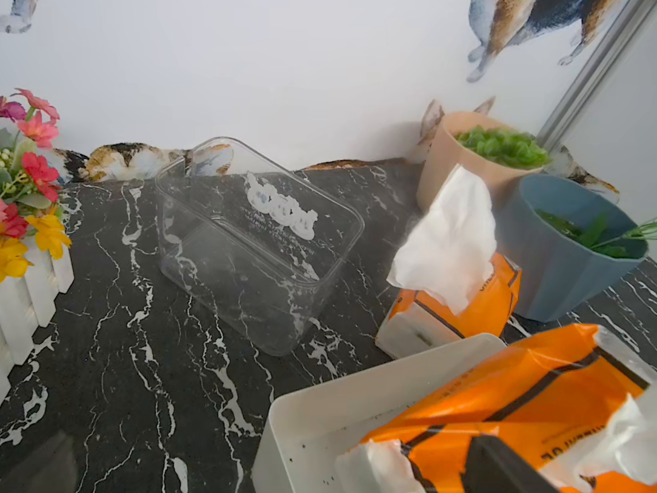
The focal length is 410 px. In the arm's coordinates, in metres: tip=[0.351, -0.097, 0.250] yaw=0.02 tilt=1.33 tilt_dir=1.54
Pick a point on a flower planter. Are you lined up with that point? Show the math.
Flower planter: pixel (570, 272)
Going straight down, the gripper lands: below the picture
Gap right in the picture: about 0.339 m
Gap up in the picture: about 0.249 m
Picture right, in the arm's axes = (cos(yaw), sin(yaw)) = (cos(0.02), sin(0.02)) = (1.000, 0.020)
Picture up, in the arm's axes = (-sin(yaw), cos(yaw)) = (-0.020, 1.000)
Move = gap right * picture right + gap up * picture up = 0.339 * (1.000, 0.020) + 0.249 * (-0.020, 1.000) = (0.334, 0.256) m
New position = tip + move = (0.351, -0.097) + (0.334, 0.256) = (0.685, 0.159) m
Length of the move = sqrt(0.334^2 + 0.256^2) = 0.421 m
Lined up (within 0.02 m)? 0.421 >= 0.02, so no
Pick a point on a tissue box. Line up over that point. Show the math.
Tissue box: pixel (420, 325)
Going straight down, the gripper lands: below the picture
Gap right in the picture: about 0.174 m
Gap up in the picture: about 0.192 m
Picture right, in the arm's axes = (cos(yaw), sin(yaw)) = (cos(0.02), sin(0.02)) = (1.000, 0.020)
Picture up, in the arm's axes = (-sin(yaw), cos(yaw)) = (-0.020, 1.000)
Move = gap right * picture right + gap up * picture up = 0.174 * (1.000, 0.020) + 0.192 * (-0.020, 1.000) = (0.170, 0.195) m
New position = tip + move = (0.351, -0.097) + (0.170, 0.195) = (0.521, 0.098) m
Length of the move = sqrt(0.170^2 + 0.195^2) = 0.259 m
Already lined up (within 0.02 m)? 0.259 >= 0.02, so no
